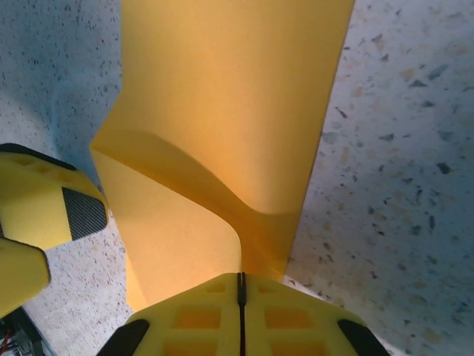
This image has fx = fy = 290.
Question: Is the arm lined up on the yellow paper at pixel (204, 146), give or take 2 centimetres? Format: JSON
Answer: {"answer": false}

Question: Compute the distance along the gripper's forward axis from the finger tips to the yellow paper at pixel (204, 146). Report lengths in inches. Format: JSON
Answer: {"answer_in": 1.3}

